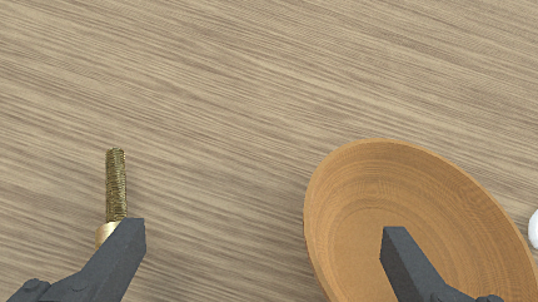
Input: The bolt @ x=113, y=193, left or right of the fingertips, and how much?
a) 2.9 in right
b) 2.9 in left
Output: b)
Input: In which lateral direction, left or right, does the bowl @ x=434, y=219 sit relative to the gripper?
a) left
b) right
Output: b)
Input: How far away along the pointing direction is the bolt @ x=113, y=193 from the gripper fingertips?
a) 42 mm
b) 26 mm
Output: b)
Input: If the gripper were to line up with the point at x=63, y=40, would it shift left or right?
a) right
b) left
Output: b)
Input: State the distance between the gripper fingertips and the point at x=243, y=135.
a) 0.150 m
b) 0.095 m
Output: b)
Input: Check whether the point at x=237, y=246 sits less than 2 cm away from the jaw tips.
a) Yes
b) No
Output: b)
